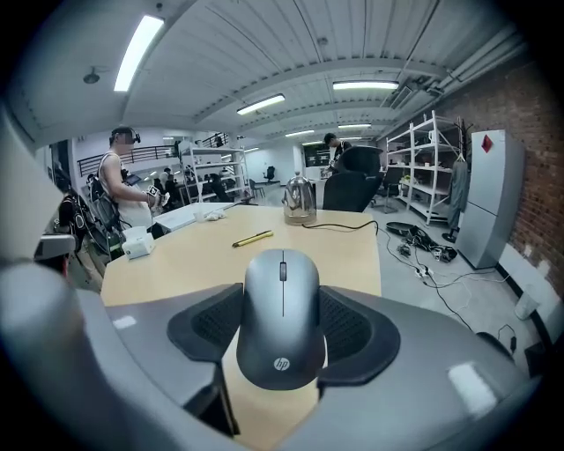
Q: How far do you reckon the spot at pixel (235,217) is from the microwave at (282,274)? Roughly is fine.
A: Not in view
Q: Out of the spot at pixel (316,142) and the spot at pixel (322,255), which is closer in?
A: The spot at pixel (322,255)
Q: How far does the camera sit from the spot at pixel (337,247)? Roughly is fine.
A: 40 centimetres
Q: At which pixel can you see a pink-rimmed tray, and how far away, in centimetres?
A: Can't see any pink-rimmed tray
